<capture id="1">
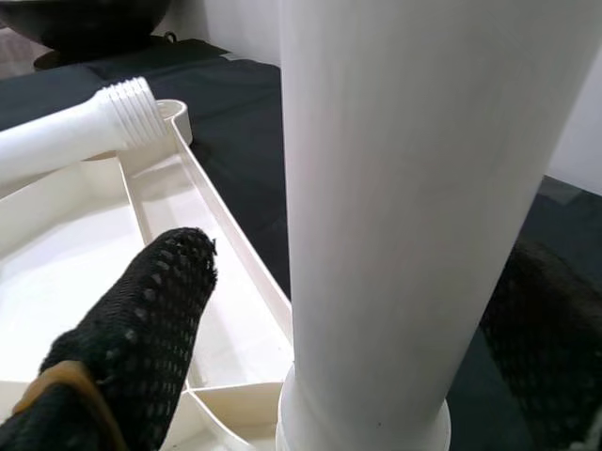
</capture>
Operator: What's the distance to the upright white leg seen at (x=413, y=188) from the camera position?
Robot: 4.7 centimetres, roughly.
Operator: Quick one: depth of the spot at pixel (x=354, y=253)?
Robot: The depth is 5.5 centimetres.
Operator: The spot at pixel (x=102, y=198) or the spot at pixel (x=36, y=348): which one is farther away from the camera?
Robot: The spot at pixel (x=102, y=198).
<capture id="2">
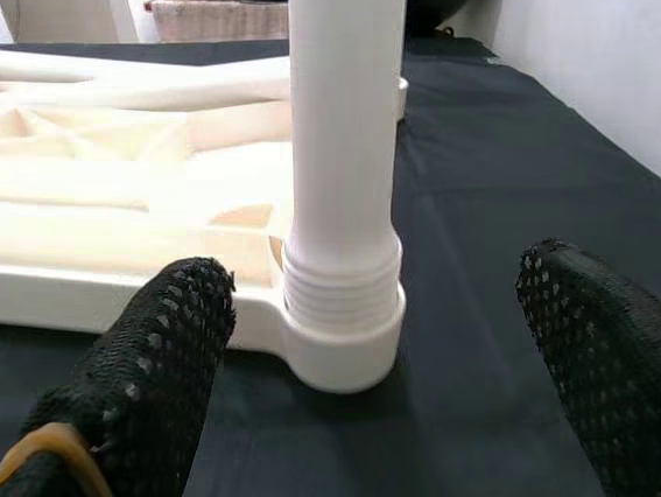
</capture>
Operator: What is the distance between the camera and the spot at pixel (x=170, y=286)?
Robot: I'd say 8.1 centimetres.
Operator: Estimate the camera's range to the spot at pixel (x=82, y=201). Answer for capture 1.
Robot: About 23.8 centimetres from the camera.
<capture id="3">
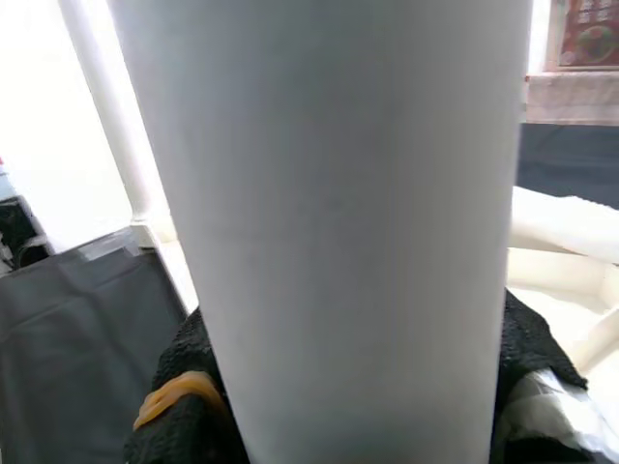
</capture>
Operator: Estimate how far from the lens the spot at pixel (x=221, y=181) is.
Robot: About 4.7 centimetres.
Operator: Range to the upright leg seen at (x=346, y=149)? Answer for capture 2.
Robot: It's 14.2 centimetres away.
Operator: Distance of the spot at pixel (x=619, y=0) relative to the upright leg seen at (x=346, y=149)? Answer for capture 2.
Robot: It comes to 45.2 centimetres.
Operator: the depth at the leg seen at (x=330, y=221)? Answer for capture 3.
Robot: About 4.6 centimetres.
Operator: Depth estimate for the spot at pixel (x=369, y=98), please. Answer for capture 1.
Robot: Depth: 4.3 centimetres.
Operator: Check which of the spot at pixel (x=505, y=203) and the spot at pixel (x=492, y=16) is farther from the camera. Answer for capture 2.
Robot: The spot at pixel (x=492, y=16) is farther.
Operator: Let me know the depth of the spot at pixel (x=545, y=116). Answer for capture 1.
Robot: Approximately 4.2 centimetres.
